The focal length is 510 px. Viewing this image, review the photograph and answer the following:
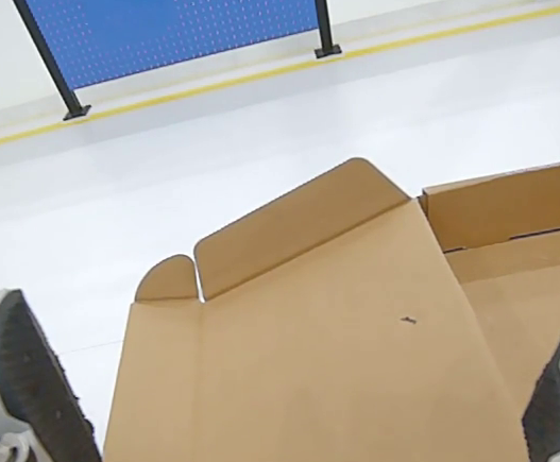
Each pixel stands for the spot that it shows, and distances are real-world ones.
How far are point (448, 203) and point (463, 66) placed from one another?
7.274 feet

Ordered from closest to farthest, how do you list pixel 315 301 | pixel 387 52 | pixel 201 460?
pixel 201 460 → pixel 315 301 → pixel 387 52

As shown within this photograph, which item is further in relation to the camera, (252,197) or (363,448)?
(252,197)

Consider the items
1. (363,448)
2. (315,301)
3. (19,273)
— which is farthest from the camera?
(19,273)

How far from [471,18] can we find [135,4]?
1732 mm

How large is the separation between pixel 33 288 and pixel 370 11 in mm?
2160

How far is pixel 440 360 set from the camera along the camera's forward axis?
11.28 inches

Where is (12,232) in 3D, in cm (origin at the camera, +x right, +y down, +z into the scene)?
(-106.8, 0.3, 205.2)

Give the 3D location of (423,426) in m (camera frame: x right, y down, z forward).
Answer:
(0.078, 0.105, 0.261)

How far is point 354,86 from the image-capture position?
8.043 ft

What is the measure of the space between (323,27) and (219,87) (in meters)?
0.626

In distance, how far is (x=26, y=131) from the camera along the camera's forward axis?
9.406ft

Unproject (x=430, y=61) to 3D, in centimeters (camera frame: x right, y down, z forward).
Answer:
(71.0, -79.3, 250.8)

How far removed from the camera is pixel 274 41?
2.916 m

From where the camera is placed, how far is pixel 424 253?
1.177ft

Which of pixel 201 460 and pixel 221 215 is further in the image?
pixel 221 215

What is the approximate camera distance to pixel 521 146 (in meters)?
1.802

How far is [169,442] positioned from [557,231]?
0.362 m

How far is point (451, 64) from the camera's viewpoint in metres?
2.426

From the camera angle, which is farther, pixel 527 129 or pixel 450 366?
pixel 527 129

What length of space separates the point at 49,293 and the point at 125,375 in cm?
145.3

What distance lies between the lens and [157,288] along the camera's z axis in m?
0.448

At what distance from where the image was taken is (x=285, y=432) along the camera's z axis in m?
0.302
